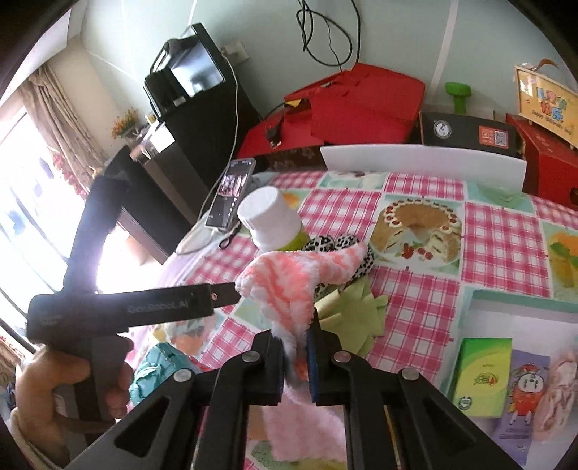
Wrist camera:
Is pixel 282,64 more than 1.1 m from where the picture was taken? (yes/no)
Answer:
No
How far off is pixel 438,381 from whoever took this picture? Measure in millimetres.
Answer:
130 mm
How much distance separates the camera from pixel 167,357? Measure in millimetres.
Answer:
153 mm
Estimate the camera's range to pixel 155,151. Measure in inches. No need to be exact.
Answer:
29 in
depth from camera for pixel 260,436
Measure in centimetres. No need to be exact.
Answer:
15 cm
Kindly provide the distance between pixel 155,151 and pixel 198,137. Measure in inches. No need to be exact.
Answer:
15 in
